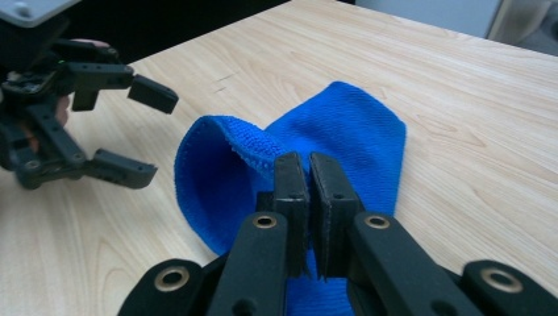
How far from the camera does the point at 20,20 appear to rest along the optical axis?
0.164m

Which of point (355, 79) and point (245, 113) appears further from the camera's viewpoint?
point (355, 79)

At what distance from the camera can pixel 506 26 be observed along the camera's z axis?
1.221 metres

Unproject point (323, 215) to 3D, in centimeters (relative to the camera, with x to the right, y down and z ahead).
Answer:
(1.2, 1.6, 7.7)

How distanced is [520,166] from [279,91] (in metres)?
0.229

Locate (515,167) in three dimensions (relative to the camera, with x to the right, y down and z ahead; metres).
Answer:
(0.182, 0.008, 0.218)

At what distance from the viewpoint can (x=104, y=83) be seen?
228 mm

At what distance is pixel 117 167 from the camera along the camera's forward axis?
186 mm

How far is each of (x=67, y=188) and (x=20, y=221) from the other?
40mm

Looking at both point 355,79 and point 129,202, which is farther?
point 355,79

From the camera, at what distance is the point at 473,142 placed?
0.240m

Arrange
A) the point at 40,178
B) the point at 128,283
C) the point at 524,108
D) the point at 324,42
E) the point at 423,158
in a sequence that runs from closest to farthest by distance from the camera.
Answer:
the point at 40,178, the point at 128,283, the point at 423,158, the point at 524,108, the point at 324,42

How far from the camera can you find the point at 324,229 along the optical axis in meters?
0.077

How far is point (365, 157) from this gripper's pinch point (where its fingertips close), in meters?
0.118

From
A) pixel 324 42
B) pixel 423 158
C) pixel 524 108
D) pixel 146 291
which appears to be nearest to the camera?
pixel 146 291

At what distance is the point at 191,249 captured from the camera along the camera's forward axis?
0.200 m

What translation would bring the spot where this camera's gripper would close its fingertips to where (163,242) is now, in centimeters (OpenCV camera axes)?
(-9.1, 5.5, 9.3)

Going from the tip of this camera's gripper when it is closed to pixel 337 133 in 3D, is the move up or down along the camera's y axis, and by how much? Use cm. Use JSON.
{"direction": "up", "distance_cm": 2.5}

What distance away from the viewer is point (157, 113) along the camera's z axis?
32.1 cm

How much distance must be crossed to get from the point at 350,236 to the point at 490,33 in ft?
5.024

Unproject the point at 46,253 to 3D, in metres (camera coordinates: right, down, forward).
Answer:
(-0.172, 0.071, 0.210)

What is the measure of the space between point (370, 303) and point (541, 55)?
0.405 m

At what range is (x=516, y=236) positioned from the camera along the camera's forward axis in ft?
0.595

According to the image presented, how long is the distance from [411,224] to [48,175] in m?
0.230

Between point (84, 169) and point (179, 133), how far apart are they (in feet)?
0.393

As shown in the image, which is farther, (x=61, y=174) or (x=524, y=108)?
(x=524, y=108)

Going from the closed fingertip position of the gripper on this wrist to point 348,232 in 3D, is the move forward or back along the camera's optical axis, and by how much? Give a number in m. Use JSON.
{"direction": "back", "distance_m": 0.039}
